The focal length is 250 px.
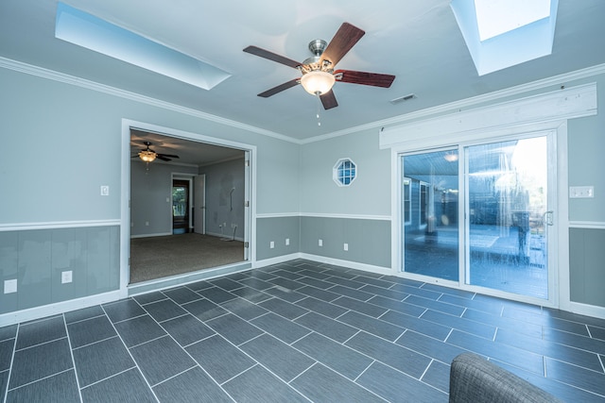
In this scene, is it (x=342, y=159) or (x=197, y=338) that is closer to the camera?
(x=197, y=338)

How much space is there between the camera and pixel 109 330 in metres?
2.30

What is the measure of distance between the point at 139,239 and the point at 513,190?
8.75 meters

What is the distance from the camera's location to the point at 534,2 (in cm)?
211

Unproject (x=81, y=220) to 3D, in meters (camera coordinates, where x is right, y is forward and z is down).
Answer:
(-2.44, 2.79, 0.21)

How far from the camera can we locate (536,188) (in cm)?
294

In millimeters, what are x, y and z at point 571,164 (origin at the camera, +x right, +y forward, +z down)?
(2867, 2689, -393)

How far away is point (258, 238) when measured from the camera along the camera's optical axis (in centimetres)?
453

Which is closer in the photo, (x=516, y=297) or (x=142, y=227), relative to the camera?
(x=516, y=297)

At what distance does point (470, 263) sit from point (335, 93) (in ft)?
9.35

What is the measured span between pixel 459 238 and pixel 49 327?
15.3 ft

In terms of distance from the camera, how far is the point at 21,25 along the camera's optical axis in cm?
194

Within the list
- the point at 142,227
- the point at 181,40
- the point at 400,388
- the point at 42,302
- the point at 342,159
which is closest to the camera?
the point at 400,388

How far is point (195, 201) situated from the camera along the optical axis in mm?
9359

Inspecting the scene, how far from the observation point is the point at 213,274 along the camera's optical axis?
393 cm

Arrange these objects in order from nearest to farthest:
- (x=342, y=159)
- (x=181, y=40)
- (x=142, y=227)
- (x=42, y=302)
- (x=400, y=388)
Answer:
(x=400, y=388), (x=181, y=40), (x=42, y=302), (x=342, y=159), (x=142, y=227)

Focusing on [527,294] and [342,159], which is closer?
[527,294]

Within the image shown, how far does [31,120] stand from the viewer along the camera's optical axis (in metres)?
2.54

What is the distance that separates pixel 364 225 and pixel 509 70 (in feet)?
8.90

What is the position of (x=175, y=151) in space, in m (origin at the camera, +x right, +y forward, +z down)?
(-3.48, 6.90, -1.37)

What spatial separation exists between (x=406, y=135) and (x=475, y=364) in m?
3.54

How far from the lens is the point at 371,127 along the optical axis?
425 cm

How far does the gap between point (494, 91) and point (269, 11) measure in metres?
2.83
